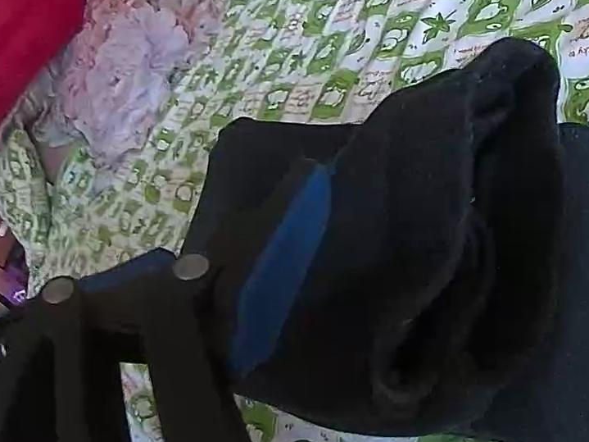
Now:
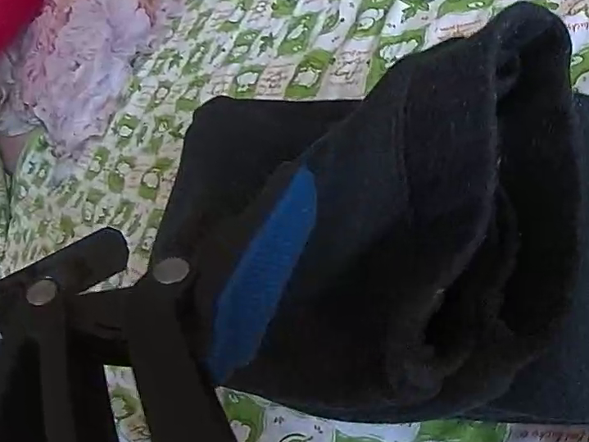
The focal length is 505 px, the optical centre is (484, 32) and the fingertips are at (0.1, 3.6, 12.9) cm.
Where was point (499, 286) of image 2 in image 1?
[469, 317]
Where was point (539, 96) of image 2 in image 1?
[529, 129]
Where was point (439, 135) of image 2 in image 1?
[421, 172]
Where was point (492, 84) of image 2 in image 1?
[469, 124]
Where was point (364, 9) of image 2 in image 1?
[389, 29]
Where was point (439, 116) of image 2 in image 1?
[422, 154]
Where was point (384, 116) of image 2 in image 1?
[371, 149]
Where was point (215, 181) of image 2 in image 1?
[240, 199]
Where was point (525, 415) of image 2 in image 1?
[508, 437]
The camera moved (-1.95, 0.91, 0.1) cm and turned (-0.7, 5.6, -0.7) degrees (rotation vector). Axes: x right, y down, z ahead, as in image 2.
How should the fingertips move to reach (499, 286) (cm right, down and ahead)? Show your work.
Match in image 1: (469, 317)
Lens distortion: significant, but it mostly cancels in the depth
Corrected for the turn = (469, 317) rotated by (0.7, -5.6, 0.7) degrees = (416, 311)
Parallax in x = 416 - 499 = -83 px
Pixels from centre = 416 - 484 = -68 px
Depth = (focal length × move right - pixels from centre × move ahead) / parallax = (505 × (-1.95) - (-68) × 0.1) / (-83) = (-984.75 - (-6.8)) / (-83) = -977.95 / (-83) = 11.8 cm
Right of the camera ≈ 0.4 cm
Down from the camera ≈ 6.5 cm
From the fingertips = (right, down, depth) - fingertips = (0.4, 6.5, 11.8) - (0.1, 3.6, 12.9) = (0.3, 2.9, -1.1) cm
Between the fingers? no
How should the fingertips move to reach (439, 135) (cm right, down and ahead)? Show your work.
Match in image 1: (421, 172)
Lens distortion: small
Corrected for the turn = (421, 172) rotated by (0.7, -5.6, 0.7) degrees = (369, 167)
Parallax in x = 369 - 439 = -70 px
Pixels from centre = 369 - 484 = -115 px
Depth = (focal length × move right - pixels from centre × move ahead) / parallax = (505 × (-1.95) - (-115) × 0.1) / (-70) = (-984.75 - (-11.5)) / (-70) = -973.25 / (-70) = 13.9 cm
Right of the camera = (x - centre x) × depth / focal length = (439 - 484) × 13.9 / 505 = -1.2 cm
Down from the camera = (y - centre y) × depth / focal length = (135 - 32) × 13.9 / 505 = 2.8 cm
From the fingertips = (right, down, depth) - fingertips = (-1.2, 2.8, 13.9) - (0.1, 3.6, 12.9) = (-1.3, -0.8, 1.0) cm
Between the fingers? maybe
